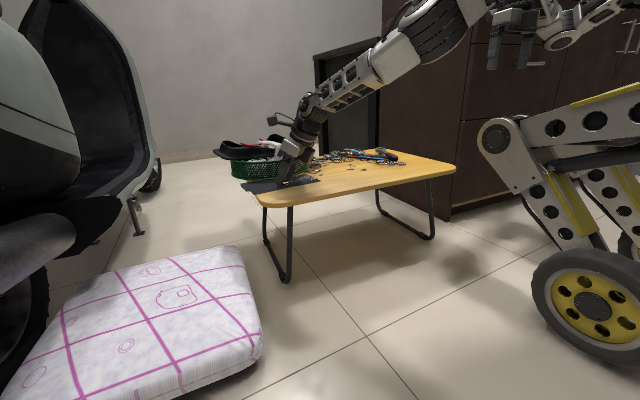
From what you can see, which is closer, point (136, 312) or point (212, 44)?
point (136, 312)

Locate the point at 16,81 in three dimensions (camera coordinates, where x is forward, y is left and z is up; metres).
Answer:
(0.430, 0.493, 0.192)

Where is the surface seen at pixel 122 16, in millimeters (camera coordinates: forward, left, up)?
(2046, 1527, 1419)

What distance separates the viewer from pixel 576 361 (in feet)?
1.667

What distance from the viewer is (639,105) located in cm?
43.7

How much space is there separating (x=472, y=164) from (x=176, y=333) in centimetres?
105.3

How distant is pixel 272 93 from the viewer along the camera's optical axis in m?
2.720

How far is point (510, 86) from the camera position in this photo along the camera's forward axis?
3.100 ft

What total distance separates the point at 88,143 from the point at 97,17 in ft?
1.602

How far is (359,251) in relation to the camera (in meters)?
0.908

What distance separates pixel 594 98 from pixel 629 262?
0.292m

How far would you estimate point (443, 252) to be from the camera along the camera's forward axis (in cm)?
87.5

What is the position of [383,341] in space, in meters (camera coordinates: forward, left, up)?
(0.572, -0.137, -0.306)

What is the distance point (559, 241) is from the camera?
1.883ft

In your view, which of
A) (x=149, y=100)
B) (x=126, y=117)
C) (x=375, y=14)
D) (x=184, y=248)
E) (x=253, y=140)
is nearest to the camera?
(x=184, y=248)

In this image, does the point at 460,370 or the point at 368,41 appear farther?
the point at 368,41

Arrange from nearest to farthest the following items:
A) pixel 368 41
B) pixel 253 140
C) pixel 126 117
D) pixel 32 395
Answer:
1. pixel 32 395
2. pixel 126 117
3. pixel 368 41
4. pixel 253 140

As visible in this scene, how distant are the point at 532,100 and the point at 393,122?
525 millimetres

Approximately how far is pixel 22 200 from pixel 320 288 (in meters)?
0.741

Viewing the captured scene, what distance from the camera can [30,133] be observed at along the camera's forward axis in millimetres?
448

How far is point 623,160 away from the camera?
0.470 metres

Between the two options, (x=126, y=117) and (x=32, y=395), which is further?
(x=126, y=117)

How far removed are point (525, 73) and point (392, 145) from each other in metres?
0.549
